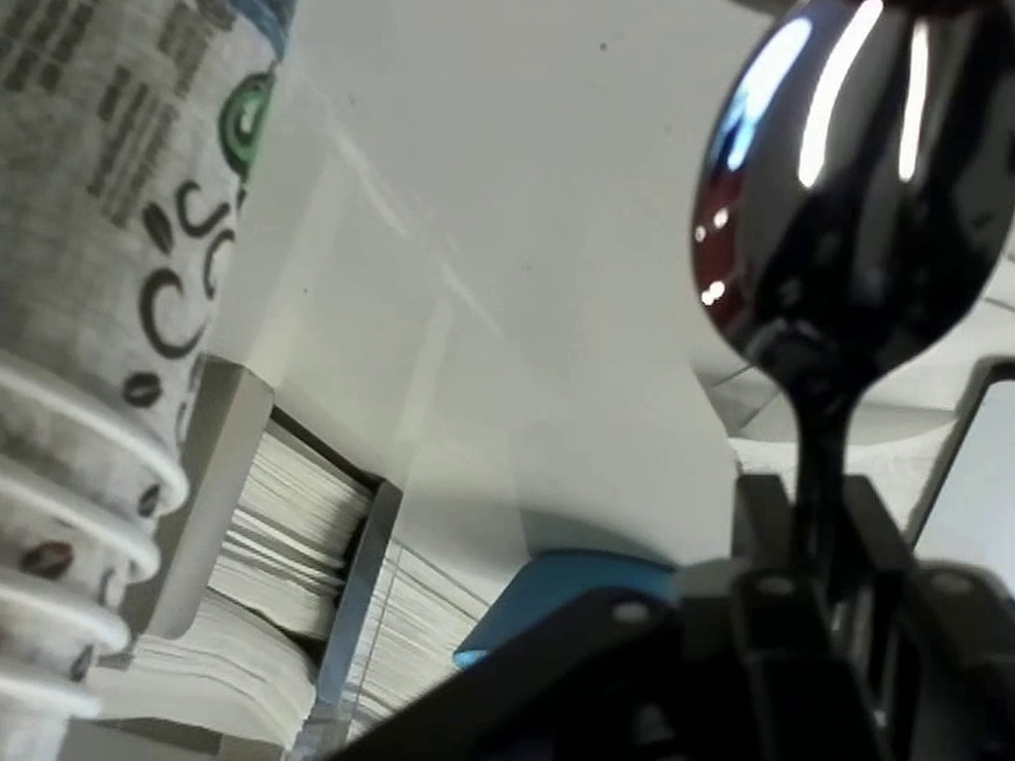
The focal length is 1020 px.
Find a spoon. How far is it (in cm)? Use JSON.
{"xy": [864, 172], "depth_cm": 13.6}
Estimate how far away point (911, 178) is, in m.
0.135
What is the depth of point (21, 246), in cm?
13.3
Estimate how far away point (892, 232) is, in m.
0.139
